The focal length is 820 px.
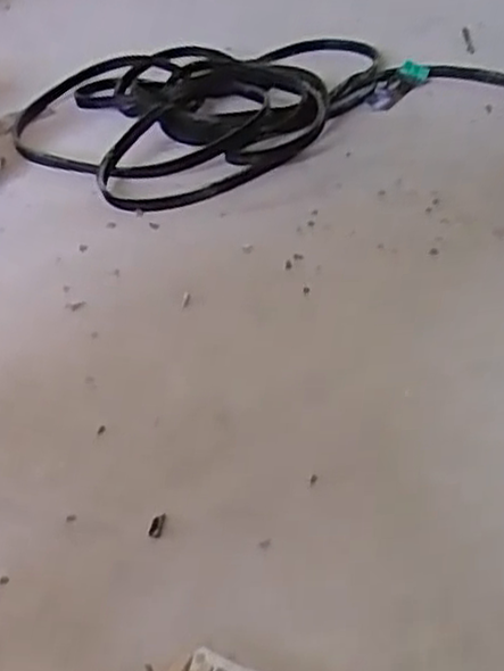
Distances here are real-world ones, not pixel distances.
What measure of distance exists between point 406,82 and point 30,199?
2.017 feet

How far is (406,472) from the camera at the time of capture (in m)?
0.648

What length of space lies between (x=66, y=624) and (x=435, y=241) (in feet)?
1.921

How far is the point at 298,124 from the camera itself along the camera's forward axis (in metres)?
1.162

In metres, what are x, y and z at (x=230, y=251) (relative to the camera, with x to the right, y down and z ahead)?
(-0.025, -0.096, 0.948)

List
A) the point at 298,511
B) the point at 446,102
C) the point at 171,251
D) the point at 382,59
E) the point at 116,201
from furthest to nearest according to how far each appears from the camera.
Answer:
1. the point at 382,59
2. the point at 446,102
3. the point at 116,201
4. the point at 171,251
5. the point at 298,511

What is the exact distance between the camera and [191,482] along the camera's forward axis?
0.643m

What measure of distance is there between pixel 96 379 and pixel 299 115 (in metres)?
0.584

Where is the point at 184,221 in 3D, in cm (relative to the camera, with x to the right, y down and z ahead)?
(-8.5, -14.4, 104.4)

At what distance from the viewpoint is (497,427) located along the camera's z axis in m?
0.687

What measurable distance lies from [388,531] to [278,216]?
0.535 m

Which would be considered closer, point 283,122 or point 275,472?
point 275,472

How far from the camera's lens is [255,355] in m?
0.787

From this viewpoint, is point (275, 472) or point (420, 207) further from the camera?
point (420, 207)

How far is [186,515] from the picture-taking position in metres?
0.617

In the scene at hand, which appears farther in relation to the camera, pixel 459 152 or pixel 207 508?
pixel 459 152

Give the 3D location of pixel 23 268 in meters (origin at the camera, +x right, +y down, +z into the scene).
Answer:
(-0.266, -0.077, 0.962)

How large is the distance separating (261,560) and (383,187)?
609 millimetres

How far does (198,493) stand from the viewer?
633mm

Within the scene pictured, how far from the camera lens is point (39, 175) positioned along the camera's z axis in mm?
1198

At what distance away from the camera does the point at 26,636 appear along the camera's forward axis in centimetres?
54.5

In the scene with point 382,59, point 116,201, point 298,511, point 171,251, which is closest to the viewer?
point 298,511

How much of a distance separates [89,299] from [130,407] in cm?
20.2
